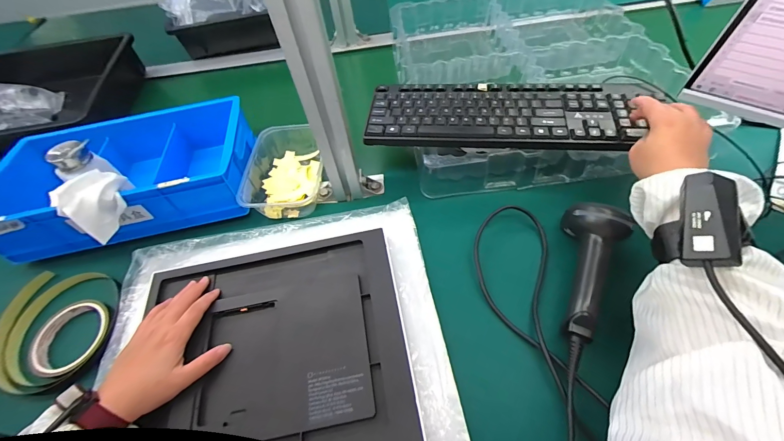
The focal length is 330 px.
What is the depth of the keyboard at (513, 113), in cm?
46.8
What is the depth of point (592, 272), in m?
0.343
